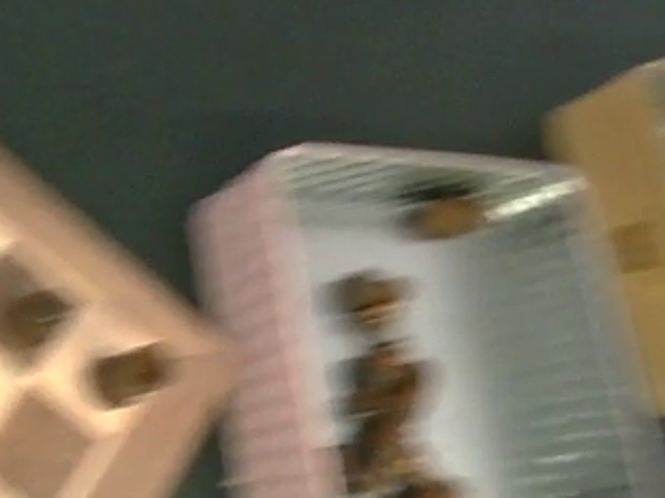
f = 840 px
(1) Determine whether pixel 571,362 is positioned farther from the camera than pixel 326,182.
Solution: Yes
(2) What depth would a depth sensor at the camera report for pixel 52,195?
Solution: 287 millimetres
(3) distance pixel 571,229 and pixel 569,270
Solution: 18 millimetres
(4) Need depth of pixel 80,184 from the camera.
Solution: 295 millimetres
